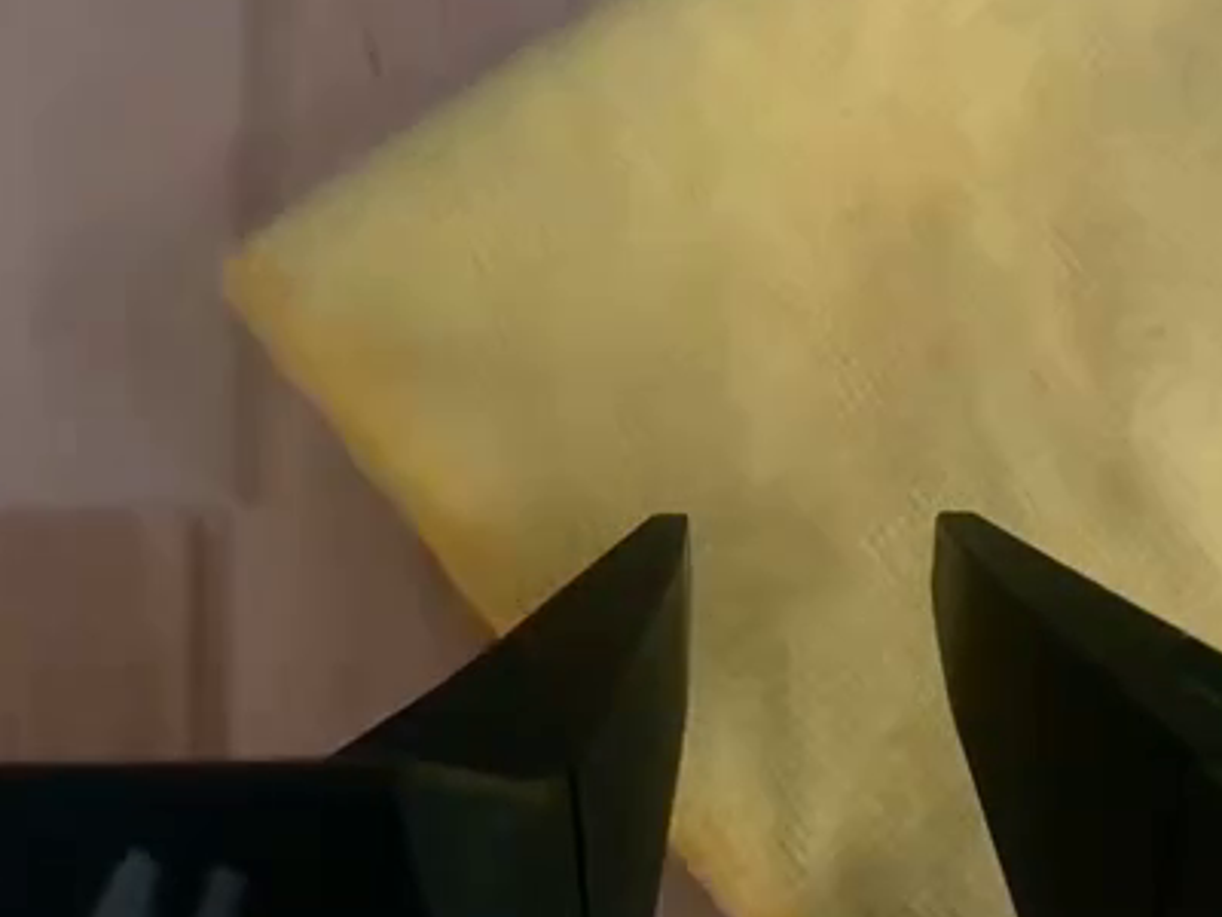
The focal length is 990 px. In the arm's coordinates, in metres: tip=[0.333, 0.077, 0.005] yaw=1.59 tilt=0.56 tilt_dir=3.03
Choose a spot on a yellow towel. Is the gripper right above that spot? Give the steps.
Yellow towel: at (1089, 194)
Spot straight below the gripper: (794, 557)
Error right in the image ≈ 0.042 m
Error up in the image ≈ 0.049 m
Image right, in the arm's axes = (cos(yaw), sin(yaw)) = (cos(1.59), sin(1.59)) = (-0.019, 1.000)
Image up, in the arm's axes = (-sin(yaw), cos(yaw)) = (-1.000, -0.019)
Move = error right * image right + error up * image up = 0.042 * (-0.019, 1.000) + 0.049 * (-1.000, -0.019) = (-0.050, 0.041) m
New position = tip + move = (0.333, 0.077) + (-0.050, 0.041) = (0.283, 0.118) m
Length of the move = sqrt((-0.050)^2 + 0.041^2) = 0.065 m
Lined up (within 0.02 m)? 0.065 >= 0.02, so no
